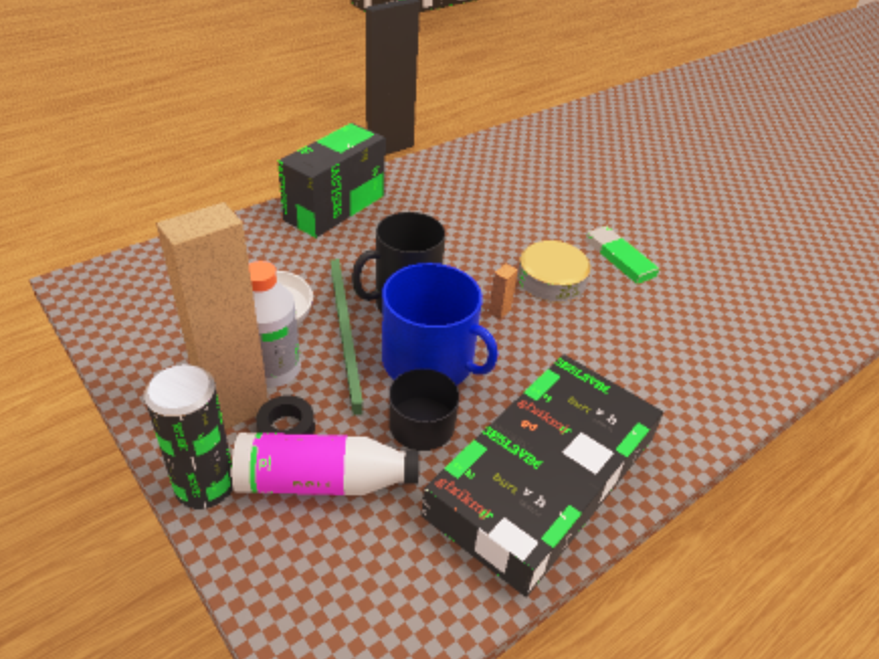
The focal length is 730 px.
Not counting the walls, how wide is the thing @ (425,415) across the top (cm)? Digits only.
6.6
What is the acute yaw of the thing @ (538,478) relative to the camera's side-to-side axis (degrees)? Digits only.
50
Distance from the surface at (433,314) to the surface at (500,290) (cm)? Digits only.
8.0
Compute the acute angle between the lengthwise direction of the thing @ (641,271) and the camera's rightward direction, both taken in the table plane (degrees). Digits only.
60
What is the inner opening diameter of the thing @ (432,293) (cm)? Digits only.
9.4
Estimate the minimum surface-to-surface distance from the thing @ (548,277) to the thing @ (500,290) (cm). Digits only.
3.6
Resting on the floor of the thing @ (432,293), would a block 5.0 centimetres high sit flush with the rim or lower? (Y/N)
Y
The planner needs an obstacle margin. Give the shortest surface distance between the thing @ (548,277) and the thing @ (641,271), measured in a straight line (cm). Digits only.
5.1
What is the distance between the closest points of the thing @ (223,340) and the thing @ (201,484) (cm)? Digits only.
3.3
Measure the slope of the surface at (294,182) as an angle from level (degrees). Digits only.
89
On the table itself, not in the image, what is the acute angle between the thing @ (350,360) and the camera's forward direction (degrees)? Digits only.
15
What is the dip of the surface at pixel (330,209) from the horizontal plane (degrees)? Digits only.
90
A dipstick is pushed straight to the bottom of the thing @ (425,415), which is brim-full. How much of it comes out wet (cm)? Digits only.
4.0
